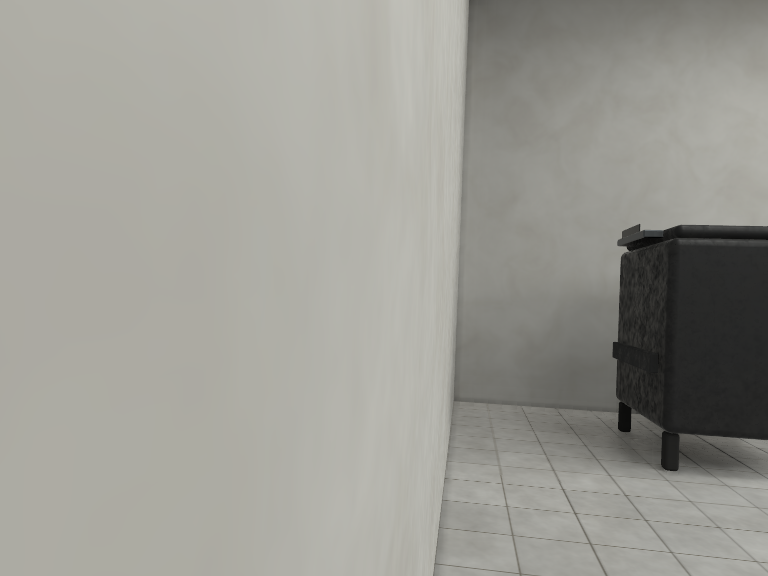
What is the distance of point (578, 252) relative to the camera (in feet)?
15.431

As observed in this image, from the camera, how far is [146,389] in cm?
12.5

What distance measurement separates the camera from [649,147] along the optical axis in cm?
462.8

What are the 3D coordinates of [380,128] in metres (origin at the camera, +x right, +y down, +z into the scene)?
(-0.003, -0.130, 0.430)

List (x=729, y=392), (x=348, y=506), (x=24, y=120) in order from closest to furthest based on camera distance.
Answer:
(x=24, y=120)
(x=348, y=506)
(x=729, y=392)

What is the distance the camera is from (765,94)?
449.3cm

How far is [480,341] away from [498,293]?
467 mm

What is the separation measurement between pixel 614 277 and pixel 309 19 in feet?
15.997

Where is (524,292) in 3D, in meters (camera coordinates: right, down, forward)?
(1.270, 0.041, 4.769)

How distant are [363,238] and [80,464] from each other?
0.938 feet

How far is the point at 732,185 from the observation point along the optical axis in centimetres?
452.0

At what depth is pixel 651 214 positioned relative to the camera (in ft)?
15.143

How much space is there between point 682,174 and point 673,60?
100.4 cm

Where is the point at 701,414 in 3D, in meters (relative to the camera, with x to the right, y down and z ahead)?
(1.793, 0.714, 2.980)

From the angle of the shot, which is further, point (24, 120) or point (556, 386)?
point (556, 386)

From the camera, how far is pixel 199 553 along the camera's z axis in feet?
0.505

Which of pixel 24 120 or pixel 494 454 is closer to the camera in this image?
pixel 24 120

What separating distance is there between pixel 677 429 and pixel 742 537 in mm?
850

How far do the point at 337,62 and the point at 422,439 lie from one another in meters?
0.875

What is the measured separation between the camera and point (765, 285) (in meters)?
2.942

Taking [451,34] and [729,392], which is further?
[729,392]

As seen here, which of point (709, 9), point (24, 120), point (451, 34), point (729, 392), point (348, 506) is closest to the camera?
point (24, 120)

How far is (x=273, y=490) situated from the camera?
214mm
